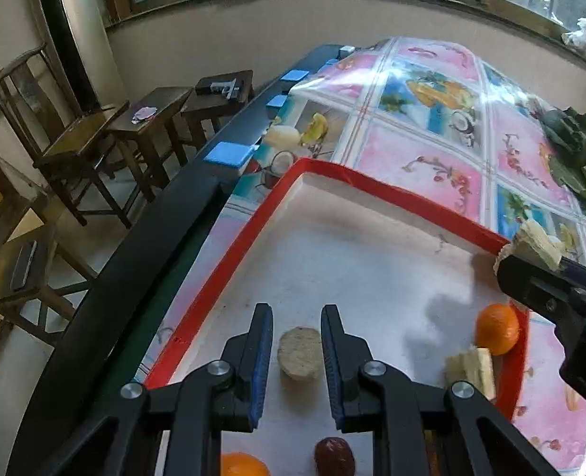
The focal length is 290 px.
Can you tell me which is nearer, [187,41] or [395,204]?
[395,204]

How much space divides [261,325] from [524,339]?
15.9 centimetres

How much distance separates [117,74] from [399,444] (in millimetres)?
1777

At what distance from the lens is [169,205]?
249 mm

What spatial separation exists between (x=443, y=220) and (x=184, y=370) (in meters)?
0.194

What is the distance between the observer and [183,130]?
4.311ft

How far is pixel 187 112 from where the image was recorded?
0.904 meters

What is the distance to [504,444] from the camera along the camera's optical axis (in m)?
0.042

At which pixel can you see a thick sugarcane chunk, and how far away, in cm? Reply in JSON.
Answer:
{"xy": [532, 243], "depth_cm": 10.0}

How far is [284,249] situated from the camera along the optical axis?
19.6 cm

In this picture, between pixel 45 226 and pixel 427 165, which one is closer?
pixel 427 165

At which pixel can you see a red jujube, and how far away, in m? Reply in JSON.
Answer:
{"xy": [335, 462], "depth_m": 0.110}

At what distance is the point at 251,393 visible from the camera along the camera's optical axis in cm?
6.9

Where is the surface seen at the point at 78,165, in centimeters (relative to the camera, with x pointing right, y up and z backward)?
(-83.5, 28.0, -89.1)

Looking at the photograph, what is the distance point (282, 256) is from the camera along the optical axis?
193mm

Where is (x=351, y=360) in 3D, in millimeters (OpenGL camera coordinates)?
(17, -35, -78)

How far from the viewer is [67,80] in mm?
954

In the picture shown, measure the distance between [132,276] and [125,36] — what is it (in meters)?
1.639

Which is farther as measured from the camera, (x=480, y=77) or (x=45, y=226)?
(x=45, y=226)
